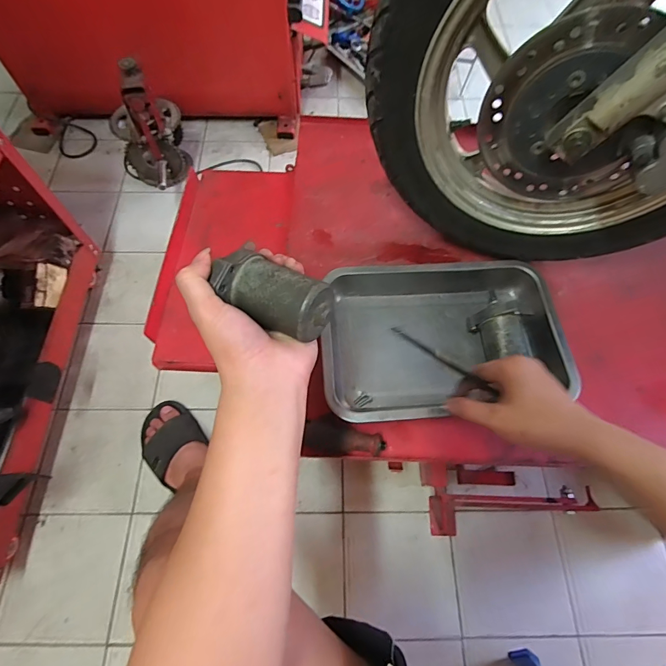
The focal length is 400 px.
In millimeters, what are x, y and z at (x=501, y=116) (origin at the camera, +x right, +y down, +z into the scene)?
(176, -225, 413)

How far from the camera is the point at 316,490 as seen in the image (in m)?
0.76

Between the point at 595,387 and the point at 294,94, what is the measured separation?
3.418 feet

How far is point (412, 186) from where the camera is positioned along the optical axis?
0.53 meters

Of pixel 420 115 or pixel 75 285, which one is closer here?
pixel 420 115

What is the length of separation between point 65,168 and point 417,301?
3.576ft

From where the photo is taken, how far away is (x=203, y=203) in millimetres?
659

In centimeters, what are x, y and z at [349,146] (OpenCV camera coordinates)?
(2.8, -32.6, 69.2)

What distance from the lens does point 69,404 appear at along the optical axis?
2.752 ft

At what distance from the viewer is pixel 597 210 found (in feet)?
1.63

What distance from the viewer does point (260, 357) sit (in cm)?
28.4

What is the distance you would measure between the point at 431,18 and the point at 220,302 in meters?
0.34

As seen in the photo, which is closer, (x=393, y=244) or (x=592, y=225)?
(x=592, y=225)

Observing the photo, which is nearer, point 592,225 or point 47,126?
point 592,225

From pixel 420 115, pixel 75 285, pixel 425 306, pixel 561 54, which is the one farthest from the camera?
pixel 75 285

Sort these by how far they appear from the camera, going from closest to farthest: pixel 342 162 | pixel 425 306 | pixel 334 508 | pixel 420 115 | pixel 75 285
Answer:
pixel 420 115
pixel 425 306
pixel 342 162
pixel 334 508
pixel 75 285

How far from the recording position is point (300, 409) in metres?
0.29

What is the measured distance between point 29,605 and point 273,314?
2.542 feet

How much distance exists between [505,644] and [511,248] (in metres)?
0.66

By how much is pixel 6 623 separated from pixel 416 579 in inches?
27.73

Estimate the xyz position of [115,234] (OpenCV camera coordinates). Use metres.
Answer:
(-0.551, -0.250, 1.003)

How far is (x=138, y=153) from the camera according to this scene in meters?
0.99

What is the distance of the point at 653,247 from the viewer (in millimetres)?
608
